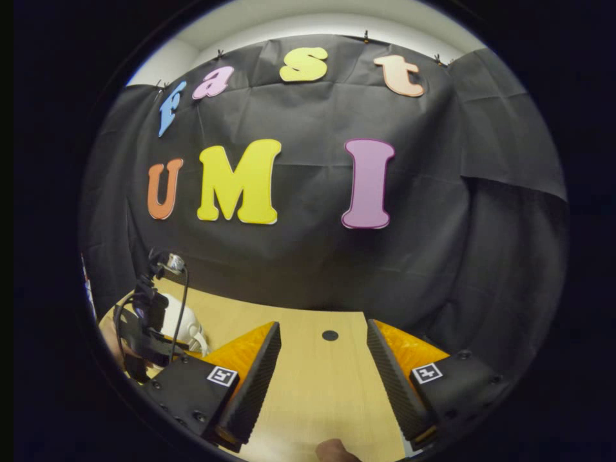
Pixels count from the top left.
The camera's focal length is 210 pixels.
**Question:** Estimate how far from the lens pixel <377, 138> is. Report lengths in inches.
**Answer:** about 24.9 in

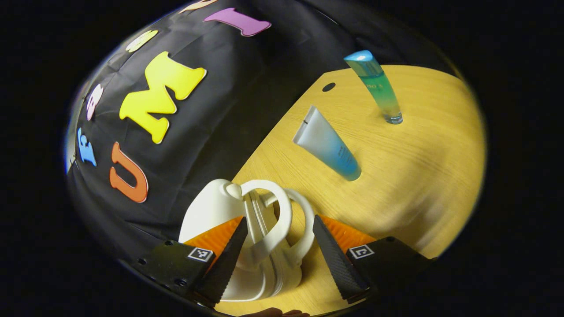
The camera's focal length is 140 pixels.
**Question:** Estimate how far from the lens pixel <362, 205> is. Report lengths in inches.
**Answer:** about 5.8 in

